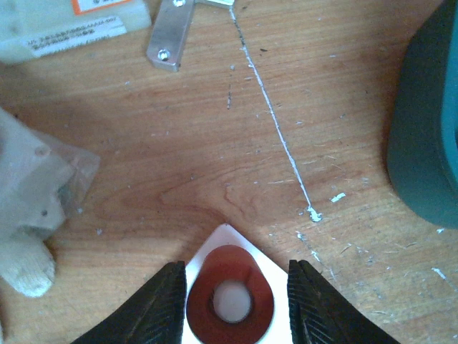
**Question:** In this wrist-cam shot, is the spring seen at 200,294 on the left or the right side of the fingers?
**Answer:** Compared with the jaws, the spring seen at 200,294 is off to the left.

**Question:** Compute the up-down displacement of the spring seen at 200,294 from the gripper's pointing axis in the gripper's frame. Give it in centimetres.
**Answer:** In the wrist view, the vertical jog that puts the tool tip in line with the spring seen at 200,294 is 0.6 cm down.

